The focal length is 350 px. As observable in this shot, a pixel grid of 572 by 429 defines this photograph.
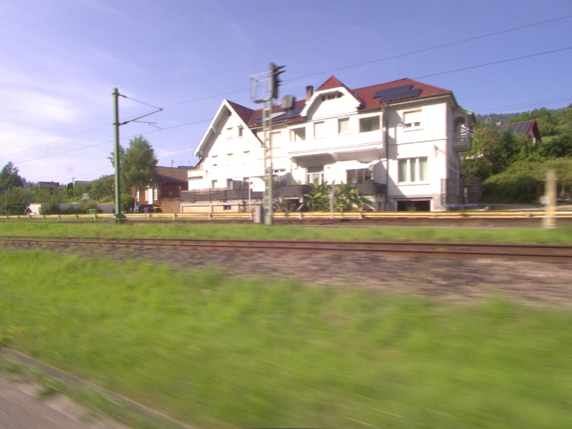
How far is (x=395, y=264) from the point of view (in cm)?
600

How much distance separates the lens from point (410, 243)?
7.97 m

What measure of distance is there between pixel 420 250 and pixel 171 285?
490cm

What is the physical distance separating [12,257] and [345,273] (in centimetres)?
1075

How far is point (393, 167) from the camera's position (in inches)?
1128

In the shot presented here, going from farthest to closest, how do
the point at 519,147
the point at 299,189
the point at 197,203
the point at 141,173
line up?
the point at 141,173 > the point at 519,147 > the point at 197,203 > the point at 299,189

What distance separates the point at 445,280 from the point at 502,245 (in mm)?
2772

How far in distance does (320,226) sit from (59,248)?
29.6ft

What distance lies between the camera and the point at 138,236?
45.2 feet

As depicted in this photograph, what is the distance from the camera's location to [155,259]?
26.0 feet

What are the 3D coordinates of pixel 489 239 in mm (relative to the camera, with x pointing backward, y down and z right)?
(-8672, 592, 5028)

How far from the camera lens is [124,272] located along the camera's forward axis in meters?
7.76

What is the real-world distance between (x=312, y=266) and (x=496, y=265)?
2987mm

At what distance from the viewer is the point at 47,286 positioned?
7240 mm

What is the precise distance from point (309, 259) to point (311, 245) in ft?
7.39

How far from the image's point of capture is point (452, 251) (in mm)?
7456

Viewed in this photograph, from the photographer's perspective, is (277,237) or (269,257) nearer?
(269,257)

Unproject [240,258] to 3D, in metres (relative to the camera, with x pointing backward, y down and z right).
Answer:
(-7.54, 0.92, -0.97)

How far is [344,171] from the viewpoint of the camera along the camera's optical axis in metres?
30.9

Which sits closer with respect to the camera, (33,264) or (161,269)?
(161,269)

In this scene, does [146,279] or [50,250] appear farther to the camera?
[50,250]

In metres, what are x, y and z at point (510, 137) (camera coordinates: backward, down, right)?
(-40.70, -8.60, 25.94)

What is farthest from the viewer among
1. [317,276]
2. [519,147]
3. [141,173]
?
[141,173]
